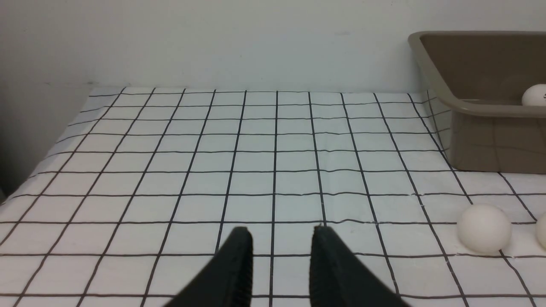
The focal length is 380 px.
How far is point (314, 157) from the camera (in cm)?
43.3
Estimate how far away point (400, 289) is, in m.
0.295
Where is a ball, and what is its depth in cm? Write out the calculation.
Position in the image: (484, 226)
Endpoints: (484, 204), (484, 253)
Size in the image = 253 - 204 = 49 px
Physical size ≈ 4.2 cm
Distance = focal length * physical size / size in the image = 380 * 4.2 / 49 = 32.6 cm
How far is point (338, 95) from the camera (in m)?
0.568
